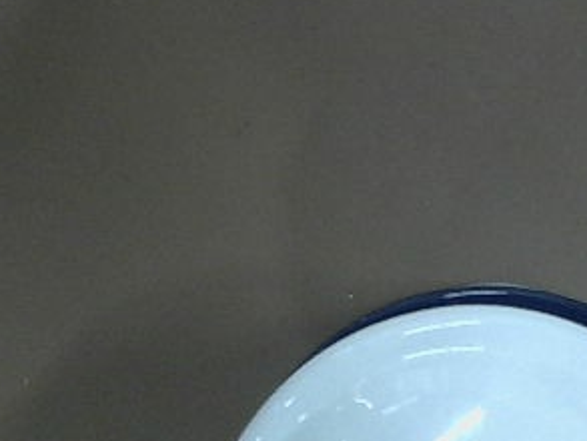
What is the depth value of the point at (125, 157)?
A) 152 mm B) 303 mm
B
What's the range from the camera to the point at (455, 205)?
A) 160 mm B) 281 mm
B
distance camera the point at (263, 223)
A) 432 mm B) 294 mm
B
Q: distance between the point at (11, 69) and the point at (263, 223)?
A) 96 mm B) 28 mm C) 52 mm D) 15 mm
A
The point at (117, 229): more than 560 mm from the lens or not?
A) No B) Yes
A
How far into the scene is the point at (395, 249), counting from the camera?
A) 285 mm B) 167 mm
A
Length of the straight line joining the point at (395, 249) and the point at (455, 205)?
23 mm
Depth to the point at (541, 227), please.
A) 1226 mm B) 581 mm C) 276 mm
C
